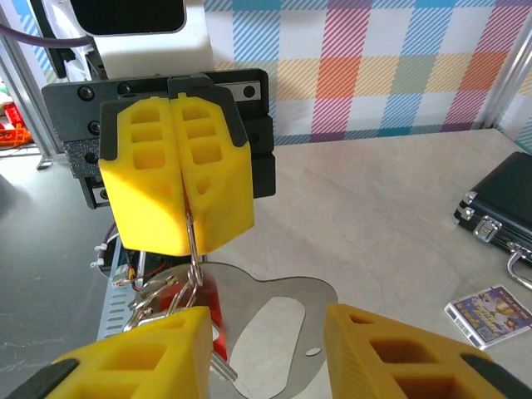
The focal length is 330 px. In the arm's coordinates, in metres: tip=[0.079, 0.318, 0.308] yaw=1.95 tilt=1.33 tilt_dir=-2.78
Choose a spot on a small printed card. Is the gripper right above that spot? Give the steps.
Small printed card: at (488, 316)
Going straight down, the gripper lands: below the picture
Offset right in the picture ~ 0.286 m
Offset up in the picture ~ 0.163 m
Picture right, in the arm's axes = (cos(yaw), sin(yaw)) = (cos(1.95), sin(1.95)) = (-0.370, 0.929)
Picture up, in the arm's axes = (-sin(yaw), cos(yaw)) = (-0.929, -0.370)
Move = offset right * picture right + offset up * picture up = 0.286 * (-0.370, 0.929) + 0.163 * (-0.929, -0.370) = (-0.257, 0.205) m
Target = tip + move = (0.079, 0.318) + (-0.257, 0.205) = (-0.178, 0.523) m
Distance to move = sqrt((-0.257)**2 + 0.205**2) = 0.329 m
Lined up (within 0.02 m)? 0.329 >= 0.02, so no
